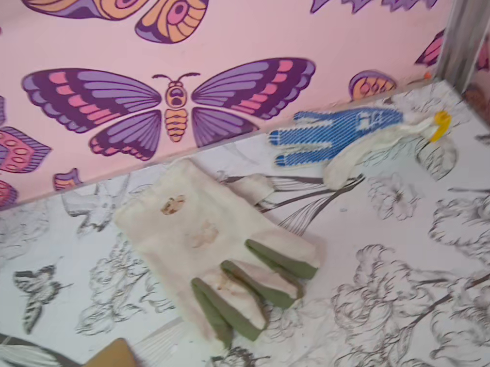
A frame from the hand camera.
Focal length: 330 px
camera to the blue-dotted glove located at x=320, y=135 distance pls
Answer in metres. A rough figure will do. Approximately 0.43 metres.
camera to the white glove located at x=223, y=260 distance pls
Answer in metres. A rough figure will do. Approximately 0.37 metres.
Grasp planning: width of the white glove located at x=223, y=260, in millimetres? Approximately 133 millimetres.
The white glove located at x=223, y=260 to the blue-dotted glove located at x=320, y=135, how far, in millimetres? Approximately 200 millimetres.
